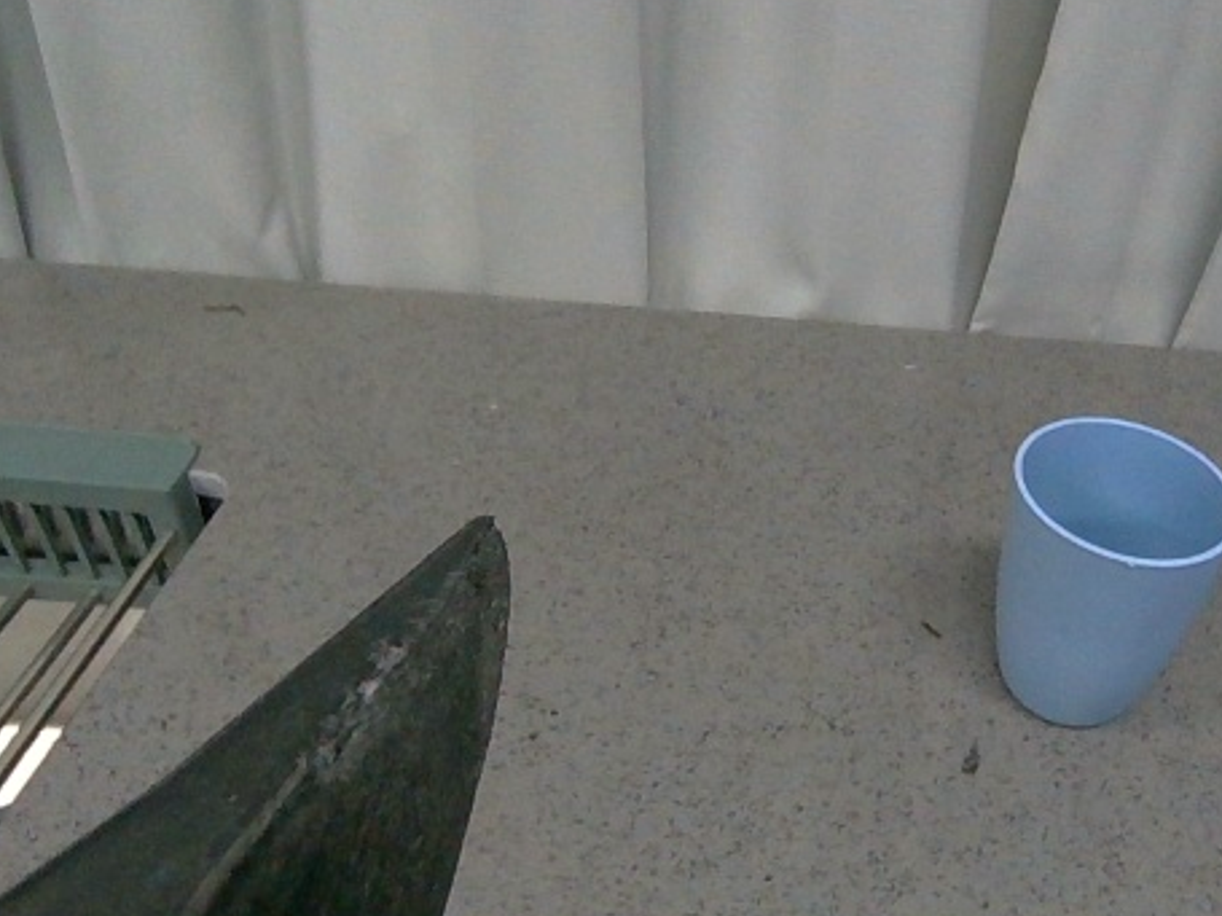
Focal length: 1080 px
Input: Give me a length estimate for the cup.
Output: close to 11.5 cm
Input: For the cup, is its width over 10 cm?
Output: No
